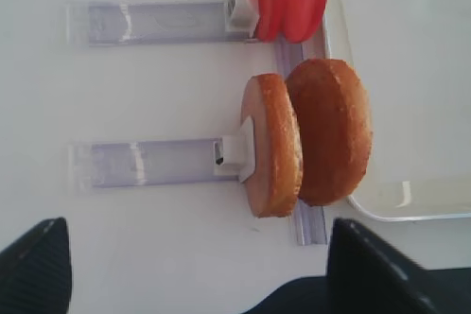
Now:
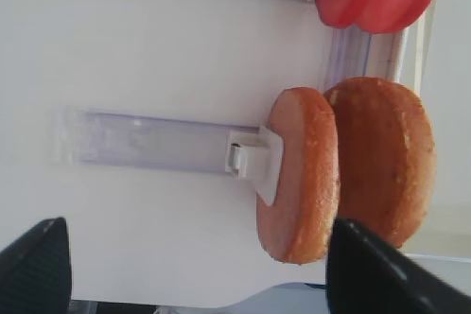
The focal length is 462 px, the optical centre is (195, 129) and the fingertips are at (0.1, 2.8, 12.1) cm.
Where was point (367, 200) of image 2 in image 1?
[327, 142]
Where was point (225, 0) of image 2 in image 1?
[189, 49]
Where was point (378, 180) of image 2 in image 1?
[328, 121]
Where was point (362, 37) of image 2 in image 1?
[298, 55]
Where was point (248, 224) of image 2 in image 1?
[244, 220]
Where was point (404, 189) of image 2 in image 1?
[347, 113]
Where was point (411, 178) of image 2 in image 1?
[349, 103]
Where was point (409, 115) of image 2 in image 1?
[335, 67]
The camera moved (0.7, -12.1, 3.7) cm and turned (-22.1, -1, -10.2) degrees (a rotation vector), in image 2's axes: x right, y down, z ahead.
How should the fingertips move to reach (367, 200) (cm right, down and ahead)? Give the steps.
Match in image 1: (327, 142)
Lens distortion: small
Corrected for the turn = (327, 142) rotated by (22.1, 1, 10.2) degrees = (355, -17)
Disparity in y = -17 - 200 = -217 px
Pixels from centre = -17 - 129 = -146 px
Depth = (focal length × move down - pixels from centre × move ahead) / disparity = (462 × (-12.1) - (-146) × 3.7) / (-217) = (-5590.2 - (-540.2)) / (-217) = -5050 / (-217) = 23.3 cm
Right of the camera = (x - centre x) × depth / focal length = (367 - 195) × 23.3 / 462 = 8.7 cm
Down from the camera = (y - centre y) × depth / focal length = (200 - 129) × 23.3 / 462 = 3.6 cm
From the fingertips = (right, down, depth) - fingertips = (8.7, 3.6, 23.3) - (0.1, 2.8, 12.1) = (8.6, 0.8, 11.2) cm
Between the fingers? no
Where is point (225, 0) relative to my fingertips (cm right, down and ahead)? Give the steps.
Match in image 1: (189, 49)
Lens distortion: small
Corrected for the turn = (189, 49) rotated by (22.1, 1, 10.2) degrees = (231, -157)
Disparity in y = -157 - 0 = -157 px
Pixels from centre = -157 - 129 = -286 px
Depth = (focal length × move down - pixels from centre × move ahead) / disparity = (462 × (-12.1) - (-286) × 3.7) / (-157) = (-5590.2 - (-1058.2)) / (-157) = -4532 / (-157) = 28.9 cm
Right of the camera = (x - centre x) × depth / focal length = (225 - 195) × 28.9 / 462 = 1.9 cm
Down from the camera = (y - centre y) × depth / focal length = (0 - 129) × 28.9 / 462 = -8.1 cm
From the fingertips = (right, down, depth) - fingertips = (1.9, -8.1, 28.9) - (0.1, 2.8, 12.1) = (1.8, -10.9, 16.8) cm
Between the fingers? no
